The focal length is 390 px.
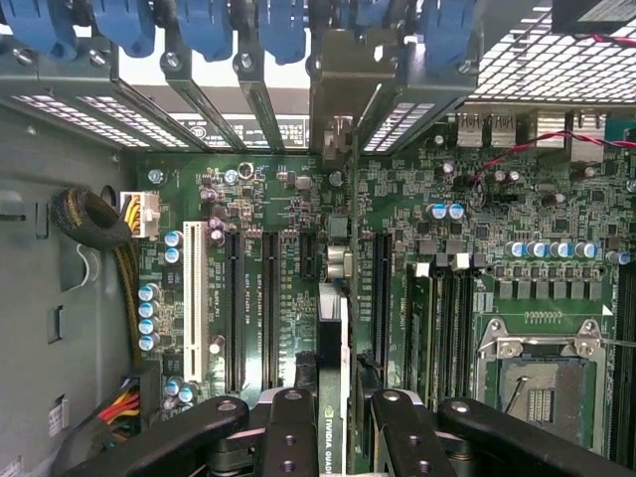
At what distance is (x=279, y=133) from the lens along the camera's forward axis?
0.583ft

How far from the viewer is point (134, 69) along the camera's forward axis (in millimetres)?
110

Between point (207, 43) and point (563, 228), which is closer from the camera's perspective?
point (207, 43)

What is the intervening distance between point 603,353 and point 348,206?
0.172m

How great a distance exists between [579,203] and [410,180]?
0.099 meters

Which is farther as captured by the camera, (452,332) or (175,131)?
(452,332)

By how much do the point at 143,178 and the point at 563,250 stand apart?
24.0 cm

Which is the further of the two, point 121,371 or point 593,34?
point 121,371

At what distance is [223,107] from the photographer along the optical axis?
5.51 inches

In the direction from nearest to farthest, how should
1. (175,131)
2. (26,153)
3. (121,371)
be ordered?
(26,153), (175,131), (121,371)

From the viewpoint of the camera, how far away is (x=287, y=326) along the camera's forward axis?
0.724 feet

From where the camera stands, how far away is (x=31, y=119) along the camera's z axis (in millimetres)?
143

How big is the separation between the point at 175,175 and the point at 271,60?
12.8cm

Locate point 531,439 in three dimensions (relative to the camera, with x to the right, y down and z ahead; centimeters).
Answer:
(4.6, 4.2, 8.3)

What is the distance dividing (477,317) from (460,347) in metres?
0.020

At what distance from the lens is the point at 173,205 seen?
217mm

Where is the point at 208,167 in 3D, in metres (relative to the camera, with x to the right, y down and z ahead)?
(-0.060, -0.042, 0.217)

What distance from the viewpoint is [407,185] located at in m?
0.219

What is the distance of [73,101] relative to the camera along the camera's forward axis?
12.7cm

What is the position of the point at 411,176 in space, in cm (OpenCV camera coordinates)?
(5.3, -3.7, 21.9)

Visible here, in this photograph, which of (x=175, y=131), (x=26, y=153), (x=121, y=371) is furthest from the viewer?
(x=121, y=371)

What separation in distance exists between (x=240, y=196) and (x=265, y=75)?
0.112 metres

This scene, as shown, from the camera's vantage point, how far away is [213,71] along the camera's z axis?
0.110 metres
